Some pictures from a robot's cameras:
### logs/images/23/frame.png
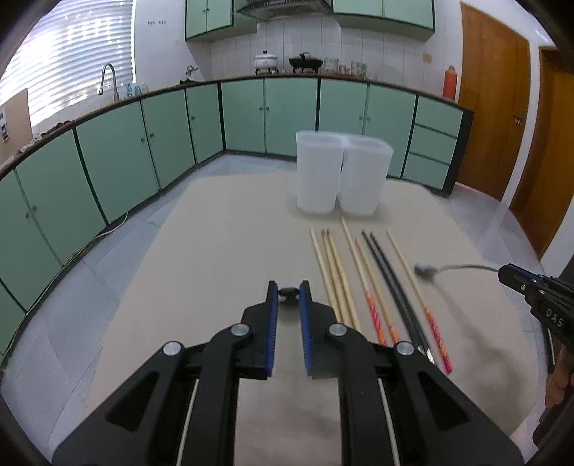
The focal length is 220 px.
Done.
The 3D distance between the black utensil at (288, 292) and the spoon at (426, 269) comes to 211 mm.
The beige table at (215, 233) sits 327 mm from the camera.
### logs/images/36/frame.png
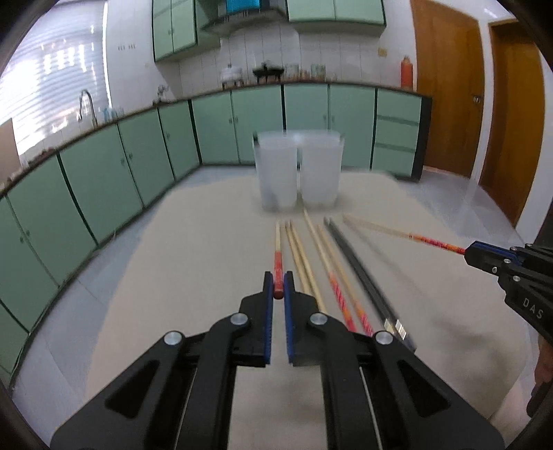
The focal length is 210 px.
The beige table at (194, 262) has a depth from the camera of 288 mm.
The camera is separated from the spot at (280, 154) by 322 mm.
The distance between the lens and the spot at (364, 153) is 1569 mm.
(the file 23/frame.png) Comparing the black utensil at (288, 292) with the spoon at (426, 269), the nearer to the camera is the black utensil.
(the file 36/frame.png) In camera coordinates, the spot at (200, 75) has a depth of 1985 mm.
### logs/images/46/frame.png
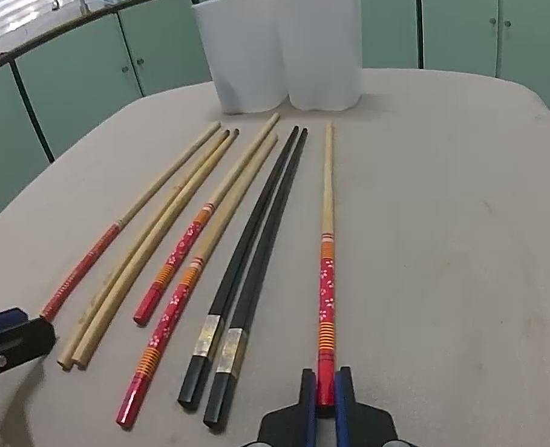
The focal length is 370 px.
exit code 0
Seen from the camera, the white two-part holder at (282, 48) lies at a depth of 315 mm.
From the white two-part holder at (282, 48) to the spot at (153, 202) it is 180 mm.
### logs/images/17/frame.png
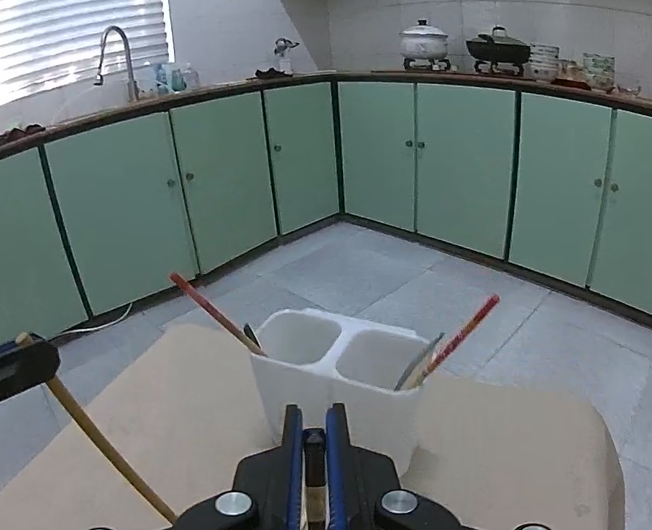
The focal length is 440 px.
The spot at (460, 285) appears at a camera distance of 1688 mm.
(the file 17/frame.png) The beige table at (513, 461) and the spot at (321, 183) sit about 1932 mm from each other.
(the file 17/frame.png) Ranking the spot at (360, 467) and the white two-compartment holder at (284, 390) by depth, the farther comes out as the white two-compartment holder at (284, 390).
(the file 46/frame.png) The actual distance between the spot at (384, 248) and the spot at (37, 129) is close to 1561 mm.
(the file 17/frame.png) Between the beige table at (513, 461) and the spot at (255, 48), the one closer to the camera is the beige table at (513, 461).
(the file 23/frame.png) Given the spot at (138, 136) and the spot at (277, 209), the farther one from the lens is the spot at (138, 136).
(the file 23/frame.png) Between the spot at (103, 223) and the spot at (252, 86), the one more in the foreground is the spot at (103, 223).
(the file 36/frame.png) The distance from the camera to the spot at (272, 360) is 174 mm.
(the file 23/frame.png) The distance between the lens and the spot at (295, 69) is 1554 mm.
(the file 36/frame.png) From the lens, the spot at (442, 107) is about 1420 mm away.
